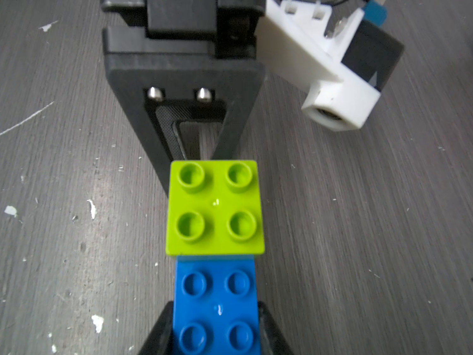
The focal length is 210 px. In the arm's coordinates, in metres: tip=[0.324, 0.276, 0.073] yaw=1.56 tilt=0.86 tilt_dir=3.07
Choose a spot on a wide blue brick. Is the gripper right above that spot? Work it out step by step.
Wide blue brick: pixel (216, 311)
Spot straight below the gripper: (224, 311)
Gap right in the picture ≈ -0.005 m
Gap up in the picture ≈ 0.003 m
Picture right, in the arm's axes = (cos(yaw), sin(yaw)) = (cos(1.56), sin(1.56)) = (0.011, 1.000)
Picture up, in the arm's axes = (-sin(yaw), cos(yaw)) = (-1.000, 0.011)
Move = gap right × picture right + gap up × picture up = -0.005 × (0.011, 1.000) + 0.003 × (-1.000, 0.011) = (-0.003, -0.005) m
New position = tip + move = (0.324, 0.276) + (-0.003, -0.005) = (0.321, 0.271) m
Length of the move = √((-0.003)² + (-0.005)²) = 0.006 m
Lined up (within 0.02 m)? 0.006 < 0.02, so yes
